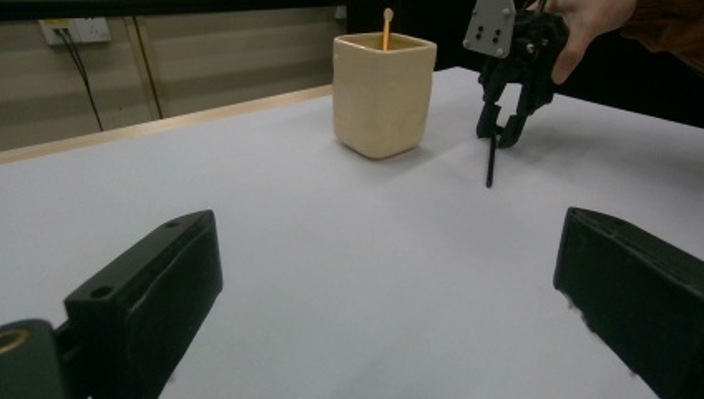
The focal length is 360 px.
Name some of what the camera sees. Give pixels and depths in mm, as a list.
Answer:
- short dark stick (490, 168): 363 mm

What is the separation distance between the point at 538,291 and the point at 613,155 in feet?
0.899

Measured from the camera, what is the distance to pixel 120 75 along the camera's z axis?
1.252m

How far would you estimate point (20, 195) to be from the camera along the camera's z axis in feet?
0.986

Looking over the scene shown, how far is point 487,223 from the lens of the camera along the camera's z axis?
0.960 feet

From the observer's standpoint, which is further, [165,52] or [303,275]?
[165,52]

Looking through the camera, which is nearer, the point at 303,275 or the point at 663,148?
the point at 303,275

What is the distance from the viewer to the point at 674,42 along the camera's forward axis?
1.209ft

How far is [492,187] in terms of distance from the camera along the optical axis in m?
0.341

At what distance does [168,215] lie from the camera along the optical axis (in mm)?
286

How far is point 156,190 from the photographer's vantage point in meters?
0.316

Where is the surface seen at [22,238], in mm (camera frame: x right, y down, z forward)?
(-236, 28, 256)

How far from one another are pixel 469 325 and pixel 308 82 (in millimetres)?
1785

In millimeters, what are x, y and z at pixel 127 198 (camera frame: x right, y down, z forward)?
(-190, -1, 303)

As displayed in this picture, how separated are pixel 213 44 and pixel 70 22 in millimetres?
467

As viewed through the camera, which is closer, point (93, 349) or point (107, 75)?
point (93, 349)

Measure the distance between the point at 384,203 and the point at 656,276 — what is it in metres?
0.248

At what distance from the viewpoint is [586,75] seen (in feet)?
2.901
